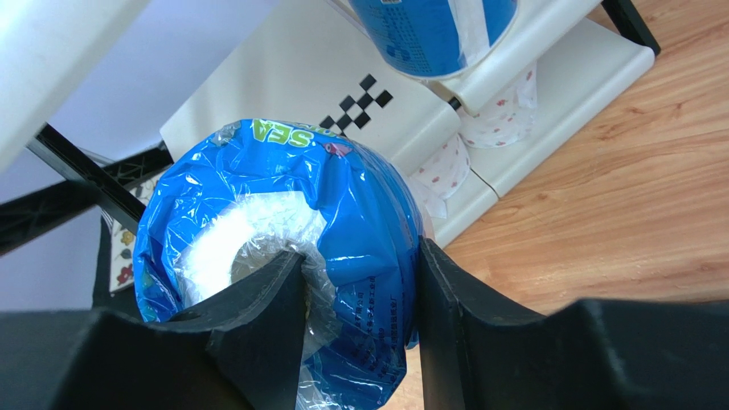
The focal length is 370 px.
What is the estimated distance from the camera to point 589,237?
0.402 m

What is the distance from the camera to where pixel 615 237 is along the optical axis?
0.392 meters

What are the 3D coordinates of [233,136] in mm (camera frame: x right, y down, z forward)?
(-49, -26, 143)

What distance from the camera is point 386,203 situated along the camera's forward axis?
128 mm

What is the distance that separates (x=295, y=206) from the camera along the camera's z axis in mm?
126

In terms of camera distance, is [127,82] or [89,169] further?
[127,82]

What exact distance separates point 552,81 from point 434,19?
30.0 cm

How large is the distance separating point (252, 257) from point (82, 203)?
0.708 feet

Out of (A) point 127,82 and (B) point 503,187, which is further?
(A) point 127,82

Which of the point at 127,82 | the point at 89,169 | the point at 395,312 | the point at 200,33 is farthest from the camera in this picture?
the point at 127,82

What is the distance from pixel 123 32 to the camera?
115mm

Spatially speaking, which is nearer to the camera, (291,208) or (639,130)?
(291,208)

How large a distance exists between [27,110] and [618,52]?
52.5 centimetres

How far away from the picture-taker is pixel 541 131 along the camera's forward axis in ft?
1.416

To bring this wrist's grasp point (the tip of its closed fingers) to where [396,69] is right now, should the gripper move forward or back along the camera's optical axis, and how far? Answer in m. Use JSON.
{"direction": "forward", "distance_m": 0.138}

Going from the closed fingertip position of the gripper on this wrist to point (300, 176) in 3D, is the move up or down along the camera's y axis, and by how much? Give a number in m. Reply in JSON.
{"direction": "up", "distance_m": 0.027}

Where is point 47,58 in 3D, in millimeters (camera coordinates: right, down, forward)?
(-96, -45, 111)

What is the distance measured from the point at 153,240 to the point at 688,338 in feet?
0.518

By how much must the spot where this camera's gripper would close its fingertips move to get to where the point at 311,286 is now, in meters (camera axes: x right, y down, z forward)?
(-0.016, 0.011, -0.023)

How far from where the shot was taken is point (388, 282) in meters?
0.122

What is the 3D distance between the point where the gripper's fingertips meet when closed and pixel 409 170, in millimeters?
141

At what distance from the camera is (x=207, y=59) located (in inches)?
24.67

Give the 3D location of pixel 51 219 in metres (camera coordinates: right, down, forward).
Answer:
(-0.204, 0.010, 0.241)

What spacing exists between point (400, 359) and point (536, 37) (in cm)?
23.8

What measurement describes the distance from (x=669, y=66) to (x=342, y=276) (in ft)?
1.635

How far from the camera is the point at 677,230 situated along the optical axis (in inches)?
14.58

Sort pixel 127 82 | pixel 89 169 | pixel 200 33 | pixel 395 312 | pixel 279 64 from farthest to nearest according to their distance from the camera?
pixel 127 82, pixel 200 33, pixel 279 64, pixel 89 169, pixel 395 312
